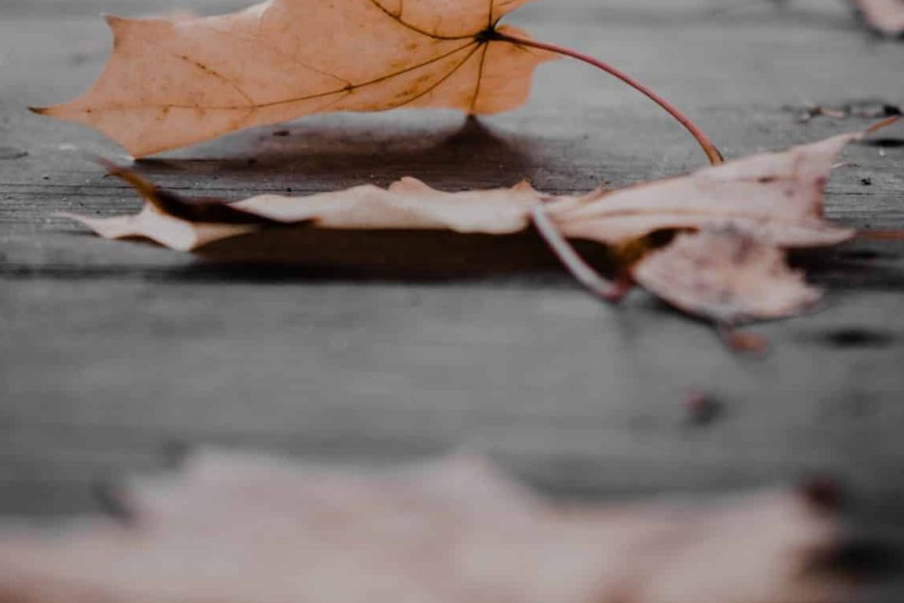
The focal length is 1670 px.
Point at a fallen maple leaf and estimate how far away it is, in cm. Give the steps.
Position in the image: (598, 219)
Opposite edges: (75, 219), (852, 232)
Size in the image = √((852 - 75)² + (232 - 219)²) = 777 px
Physical size ≈ 11.2 cm
Depth = focal length · physical size / size in the image = 1670 · 11.2 / 777 = 24.1 cm
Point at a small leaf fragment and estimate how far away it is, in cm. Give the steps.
Position in the image: (725, 276)
Opposite edges: (638, 263), (820, 293)
Size in the image = √((820 - 638)² + (293 - 263)²) = 184 px
Physical size ≈ 2.6 cm
Depth = focal length · physical size / size in the image = 1670 · 2.6 / 184 = 23.6 cm
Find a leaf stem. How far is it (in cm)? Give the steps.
Position in the image: (625, 78)
Opposite edges: (497, 30), (723, 159)
Size in the image = √((723 - 497)² + (159 - 30)²) = 260 px
Physical size ≈ 4.2 cm
Depth = focal length · physical size / size in the image = 1670 · 4.2 / 260 = 27.0 cm
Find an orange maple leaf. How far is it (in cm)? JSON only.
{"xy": [341, 8], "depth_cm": 27.4}
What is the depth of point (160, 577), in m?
0.182
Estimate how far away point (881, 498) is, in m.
0.195
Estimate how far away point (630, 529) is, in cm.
18.7
